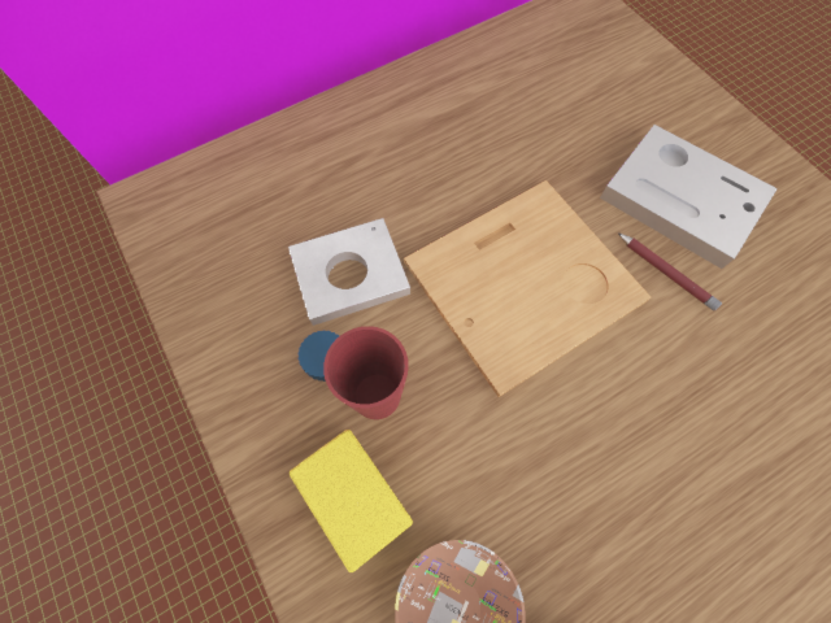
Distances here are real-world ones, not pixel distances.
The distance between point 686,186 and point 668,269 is 10.8 cm.
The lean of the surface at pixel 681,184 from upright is 90°.
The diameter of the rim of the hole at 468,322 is 1.1 cm.
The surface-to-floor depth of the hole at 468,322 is 0.5 cm.
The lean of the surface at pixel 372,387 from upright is 90°.
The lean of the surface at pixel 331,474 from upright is 90°.
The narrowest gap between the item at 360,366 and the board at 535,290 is 7.8 cm.
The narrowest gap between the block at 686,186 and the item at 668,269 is 3.1 cm.
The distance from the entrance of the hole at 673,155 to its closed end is 1.1 cm.
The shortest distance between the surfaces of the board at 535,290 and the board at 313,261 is 0.6 cm.
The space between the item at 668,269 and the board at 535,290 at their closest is 2.4 cm.
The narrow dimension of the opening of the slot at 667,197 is 1.7 cm.
